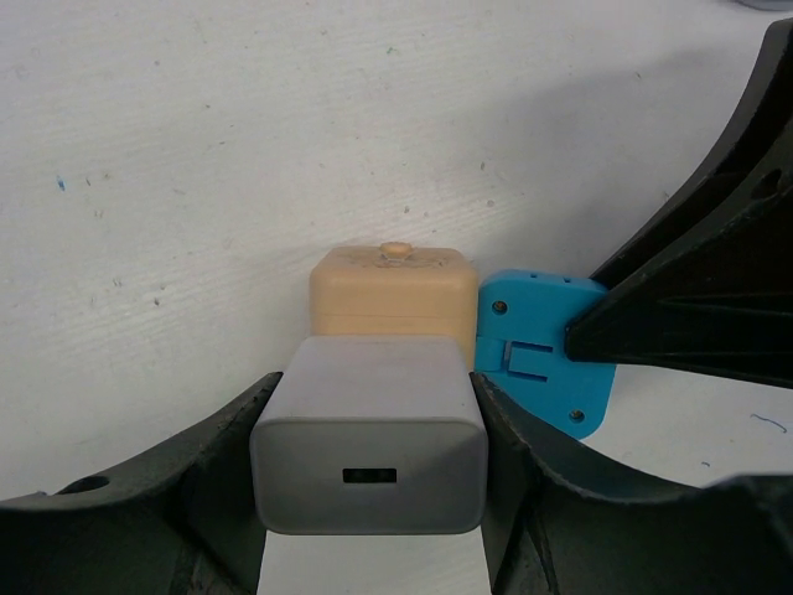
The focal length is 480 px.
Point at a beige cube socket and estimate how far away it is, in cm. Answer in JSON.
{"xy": [394, 288], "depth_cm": 15.5}
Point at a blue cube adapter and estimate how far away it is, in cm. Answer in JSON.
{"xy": [527, 306], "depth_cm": 18.1}
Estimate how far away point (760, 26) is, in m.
0.27
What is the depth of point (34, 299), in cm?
20.0
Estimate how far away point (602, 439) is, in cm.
24.0
